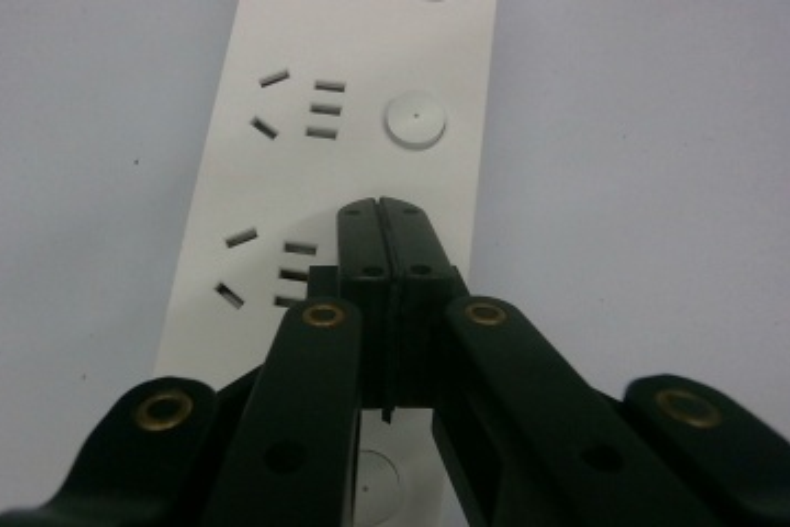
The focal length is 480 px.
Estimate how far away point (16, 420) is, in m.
0.14
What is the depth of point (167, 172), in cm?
14.9
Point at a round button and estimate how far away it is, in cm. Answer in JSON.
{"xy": [415, 119], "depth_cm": 11.4}
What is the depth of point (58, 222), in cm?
14.8
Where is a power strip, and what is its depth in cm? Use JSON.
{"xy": [352, 132], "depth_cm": 11.5}
